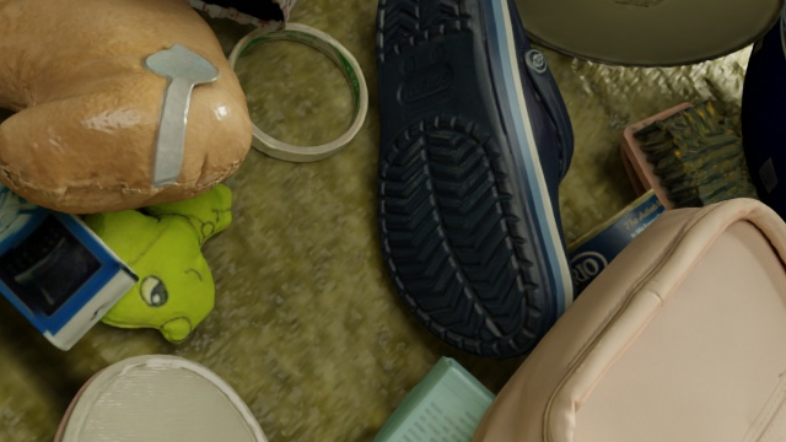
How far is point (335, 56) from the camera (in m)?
0.649
